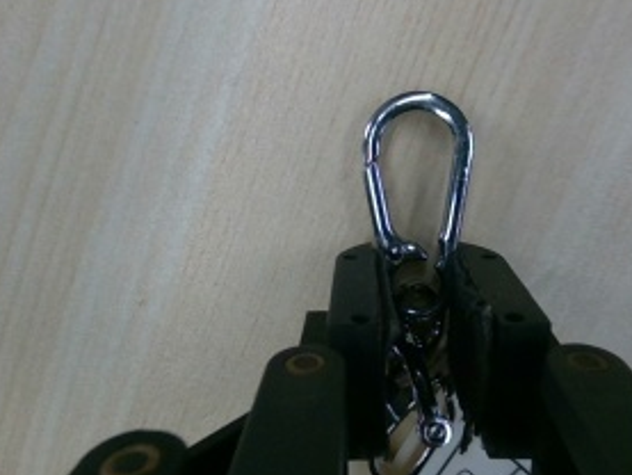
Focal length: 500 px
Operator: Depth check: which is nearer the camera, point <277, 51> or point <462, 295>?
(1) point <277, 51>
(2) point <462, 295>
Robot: (2) point <462, 295>
